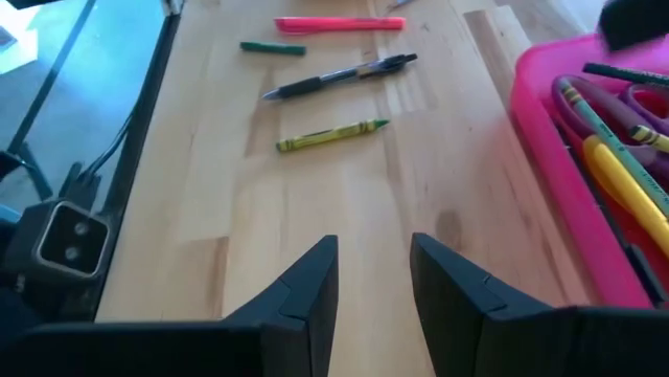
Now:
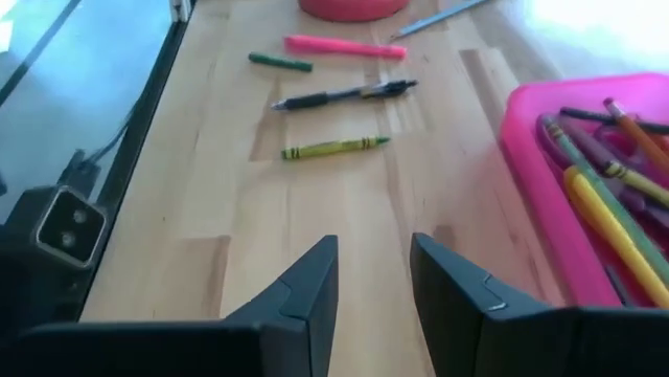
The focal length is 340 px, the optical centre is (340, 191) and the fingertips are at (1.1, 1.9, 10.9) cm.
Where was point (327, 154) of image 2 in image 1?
[323, 144]
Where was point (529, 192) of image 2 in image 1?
[543, 168]
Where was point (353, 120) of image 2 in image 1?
[350, 104]
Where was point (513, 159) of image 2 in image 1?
[525, 132]
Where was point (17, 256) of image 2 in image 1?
[22, 273]
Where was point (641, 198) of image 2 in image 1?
out of view
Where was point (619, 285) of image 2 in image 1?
[647, 269]
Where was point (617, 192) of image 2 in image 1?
[646, 161]
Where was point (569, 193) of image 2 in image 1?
[589, 166]
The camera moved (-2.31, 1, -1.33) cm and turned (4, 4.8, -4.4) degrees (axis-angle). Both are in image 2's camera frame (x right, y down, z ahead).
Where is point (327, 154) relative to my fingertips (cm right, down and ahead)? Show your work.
In image 1: (323, 144)
Lens distortion: small
Without the rotation = (323, 144) rotated by (-4, -4.8, 4.4) degrees = (297, 165)
Parallax in x = 297 − 327 = -30 px
Pixels from centre = 297 − 340 = -43 px
Depth = (focal length × move right − pixels from centre × move ahead) / parallax = (340 × (-2.31) − (-43) × (-1.33)) / (-30) = (-785.4 − 57.19) / (-30) = -842.59 / (-30) = 28.1 cm
Right of the camera = (x − centre x) × depth / focal length = (327 − 340) × 28.1 / 340 = -1.1 cm
Down from the camera = (y − centre y) × depth / focal length = (154 − 191) × 28.1 / 340 = -3.1 cm
From the fingertips = (right, down, depth) − fingertips = (-1.1, -3.1, 28.1) − (1.1, 1.9, 10.9) = (-2.2, -5.0, 17.2) cm
Would closing now pinch that exact spot? no
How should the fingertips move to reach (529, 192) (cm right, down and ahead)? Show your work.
In image 1: (543, 168)
Lens distortion: small
Without the rotation = (543, 168) rotated by (-4, -4.8, 4.4) degrees = (506, 206)
Parallax in x = 506 − 529 = -23 px
Pixels from centre = 506 − 340 = 166 px
Depth = (focal length × move right − pixels from centre × move ahead) / parallax = (340 × (-2.31) − 166 × (-1.33)) / (-23) = (-785.4 − (-220.78)) / (-23) = -564.62 / (-23) = 24.5 cm
Right of the camera ≈ 13.8 cm
Down from the camera ≈ 0.0 cm
From the fingertips = (right, down, depth) − fingertips = (13.8, 0.0, 24.5) − (1.1, 1.9, 10.9) = (12.7, -1.9, 13.6) cm
Would closing now pinch that exact spot? no
